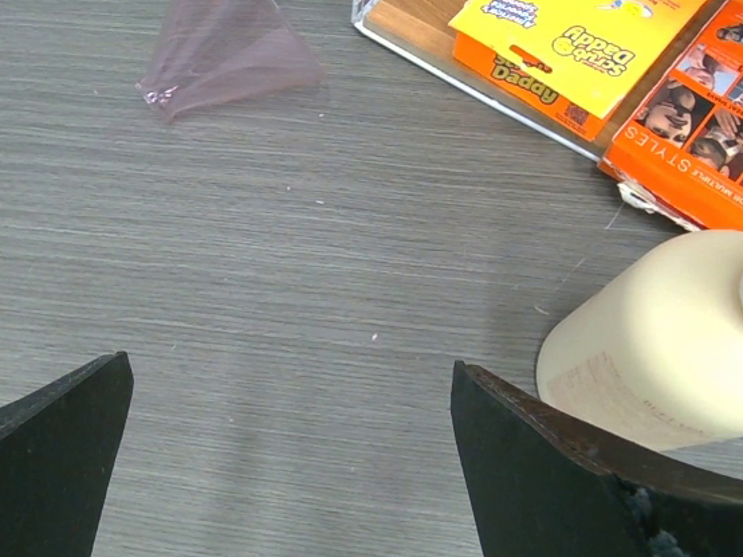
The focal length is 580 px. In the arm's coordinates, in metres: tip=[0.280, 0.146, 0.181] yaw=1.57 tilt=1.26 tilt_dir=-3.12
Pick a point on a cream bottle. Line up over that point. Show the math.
Cream bottle: pixel (699, 357)
Spot straight below the gripper: (317, 458)
Gap right in the picture ≈ 0.138 m
Gap up in the picture ≈ 0.019 m
Picture right, in the arm's axes = (cos(yaw), sin(yaw)) = (cos(1.57), sin(1.57)) = (0.001, 1.000)
Picture up, in the arm's axes = (-sin(yaw), cos(yaw)) = (-1.000, 0.001)
Move = gap right · picture right + gap up · picture up = 0.138 · (0.001, 1.000) + 0.019 · (-1.000, 0.001) = (-0.019, 0.138) m
New position = tip + move = (0.280, 0.146) + (-0.019, 0.138) = (0.261, 0.284) m
Length of the move = √((-0.019)² + 0.138²) = 0.139 m
Lined up before the move (within 0.02 m)? 0.139 ≥ 0.02, so no
